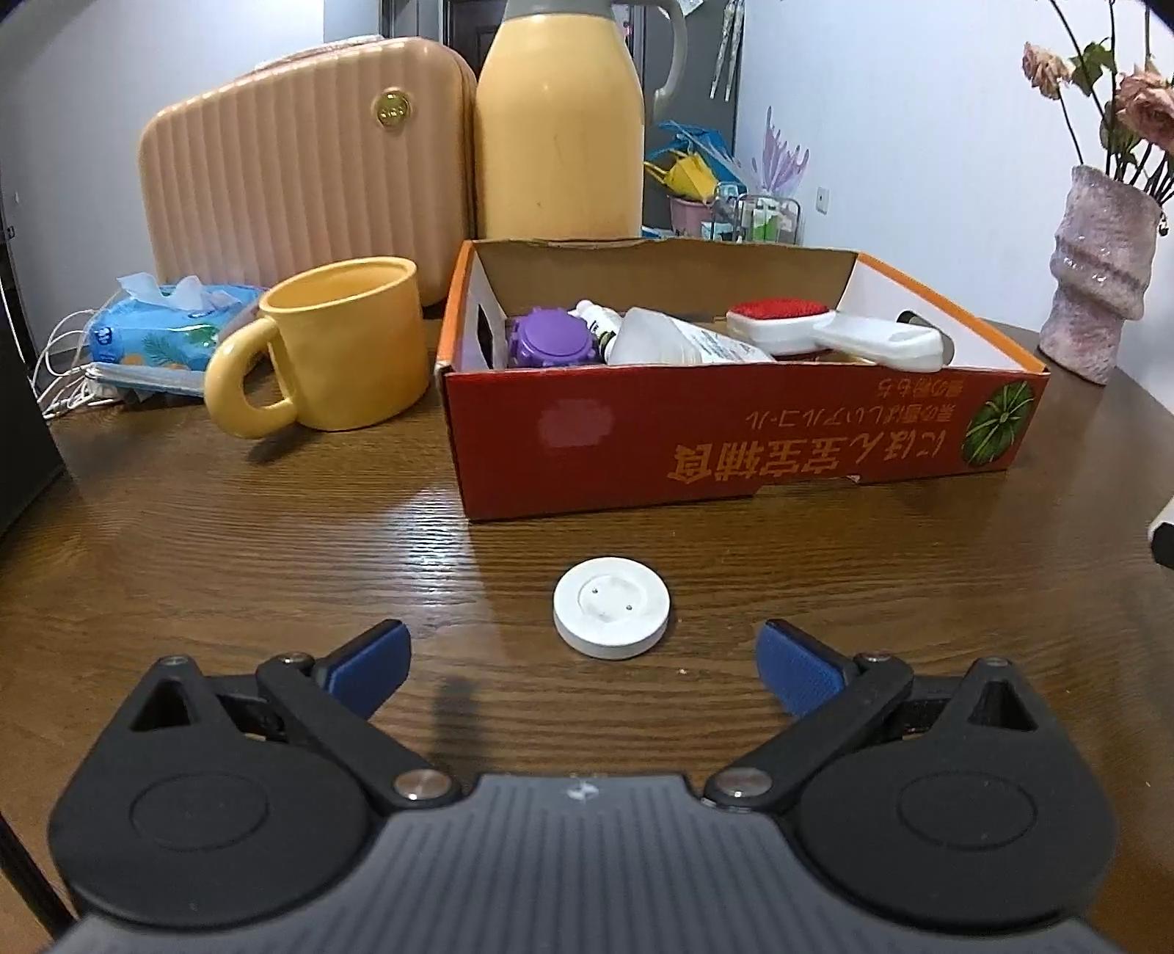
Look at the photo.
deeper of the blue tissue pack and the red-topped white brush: the blue tissue pack
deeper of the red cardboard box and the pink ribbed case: the pink ribbed case
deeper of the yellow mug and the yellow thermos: the yellow thermos
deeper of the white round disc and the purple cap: the purple cap
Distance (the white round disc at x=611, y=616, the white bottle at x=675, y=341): 12.5 cm
